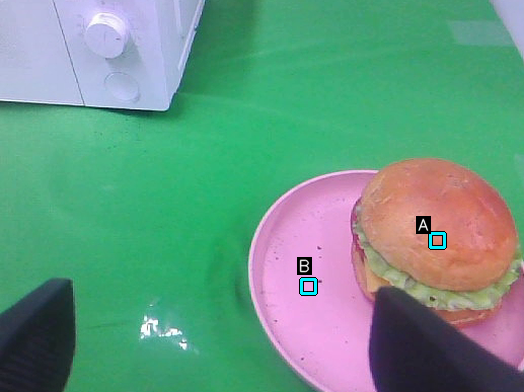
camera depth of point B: 42.4 centimeters
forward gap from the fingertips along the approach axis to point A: 19.6 centimeters
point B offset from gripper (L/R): Right by 7.3 centimeters
